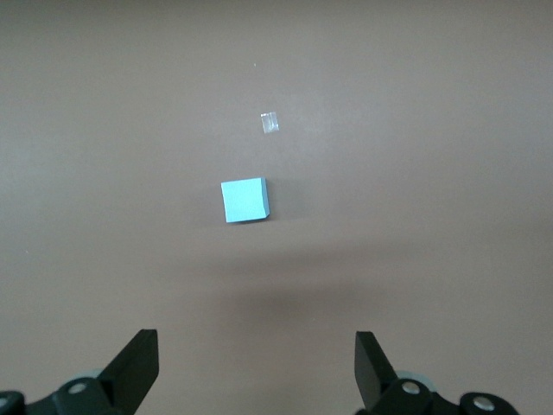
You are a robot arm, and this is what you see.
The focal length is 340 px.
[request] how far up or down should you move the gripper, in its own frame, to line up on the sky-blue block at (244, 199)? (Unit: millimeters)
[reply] 50 up
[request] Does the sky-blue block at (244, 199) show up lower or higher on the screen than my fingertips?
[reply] higher
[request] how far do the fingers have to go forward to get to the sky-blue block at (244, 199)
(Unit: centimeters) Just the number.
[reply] 34.0
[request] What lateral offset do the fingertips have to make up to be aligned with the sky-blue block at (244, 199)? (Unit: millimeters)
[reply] 42 left
